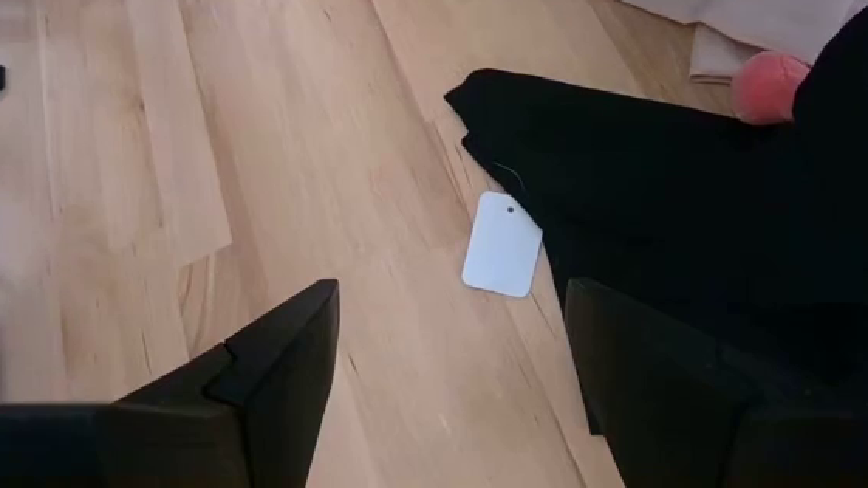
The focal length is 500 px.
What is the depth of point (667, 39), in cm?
26.9
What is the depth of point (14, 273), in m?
0.367
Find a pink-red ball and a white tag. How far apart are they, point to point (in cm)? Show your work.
Pink-red ball: pixel (769, 89), depth ≈ 22.3 cm
White tag: pixel (503, 245), depth ≈ 26.4 cm
Gap in the image plane ≈ 13.4 cm
Depth gap = 26.4 − 22.3 = 4.1 cm
Total distance = √(gap in the image plane² + depth gap²) = √(13.4² + 4.1²) = 14.0 cm
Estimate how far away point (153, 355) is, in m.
0.310
